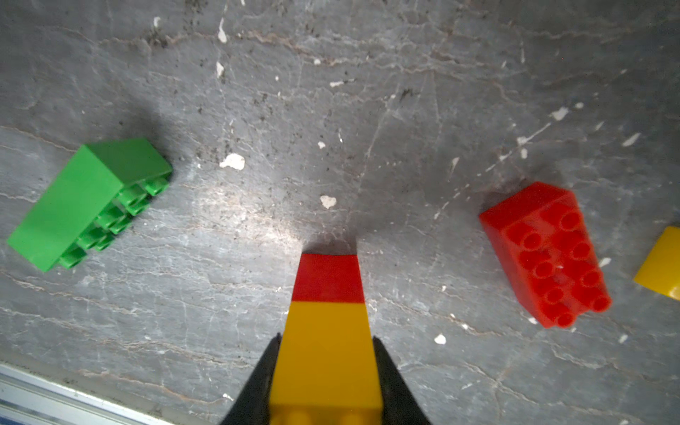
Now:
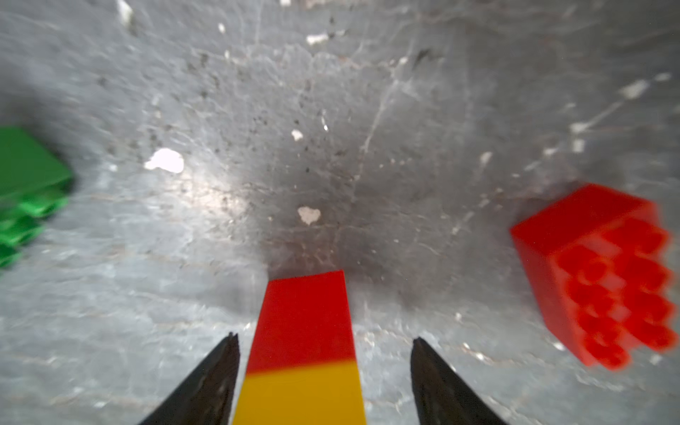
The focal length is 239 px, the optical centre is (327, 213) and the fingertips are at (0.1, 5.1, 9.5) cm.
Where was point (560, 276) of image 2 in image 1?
[511, 247]
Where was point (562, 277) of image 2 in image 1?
[512, 248]
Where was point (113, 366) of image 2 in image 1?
[176, 318]
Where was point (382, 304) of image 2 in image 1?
[382, 275]
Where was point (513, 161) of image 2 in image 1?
[476, 164]
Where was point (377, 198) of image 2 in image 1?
[376, 190]
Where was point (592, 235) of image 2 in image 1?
[531, 215]
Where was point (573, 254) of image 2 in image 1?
[516, 228]
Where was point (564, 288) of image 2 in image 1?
[516, 258]
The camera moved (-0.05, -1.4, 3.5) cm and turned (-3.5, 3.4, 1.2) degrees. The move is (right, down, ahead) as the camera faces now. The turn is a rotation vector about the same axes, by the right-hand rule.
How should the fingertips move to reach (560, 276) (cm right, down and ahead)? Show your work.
In image 1: (511, 247)
Lens distortion: small
Corrected for the turn = (511, 247) rotated by (3.5, -3.4, -1.2) degrees = (489, 228)
Parallax in x = 489 − 560 = -71 px
Pixels from centre = 489 − 327 = 162 px
Depth = (focal length × move right − pixels from centre × move ahead) ÷ parallax = (239 × (-0.05) − 162 × 3.5) ÷ (-71) = (-11.95 − 567) ÷ (-71) = -578.95 ÷ (-71) = 8.2 cm
Right of the camera ≈ 8.0 cm
Down from the camera ≈ 2.0 cm
From the fingertips = (right, down, depth) − fingertips = (8.0, 2.0, 8.2) − (0.1, 5.1, 9.5) = (7.9, -3.1, -1.3) cm
Would closing now pinch that exact spot? no
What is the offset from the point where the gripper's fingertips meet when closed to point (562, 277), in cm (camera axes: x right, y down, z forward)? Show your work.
In image 1: (512, 248)
Lens distortion: small
Corrected for the turn = (512, 248) rotated by (3.5, -3.4, -1.2) degrees = (490, 229)
Parallax in x = 490 − 562 = -72 px
Pixels from centre = 490 − 327 = 163 px
Depth = (focal length × move right − pixels from centre × move ahead) ÷ parallax = (239 × (-0.05) − 163 × 3.5) ÷ (-72) = (-11.95 − 570.5) ÷ (-72) = -582.45 ÷ (-72) = 8.1 cm
Right of the camera ≈ 8.0 cm
Down from the camera ≈ 2.0 cm
From the fingertips = (right, down, depth) − fingertips = (8.0, 2.0, 8.1) − (0.1, 5.1, 9.5) = (7.9, -3.1, -1.4) cm
Would closing now pinch that exact spot? no
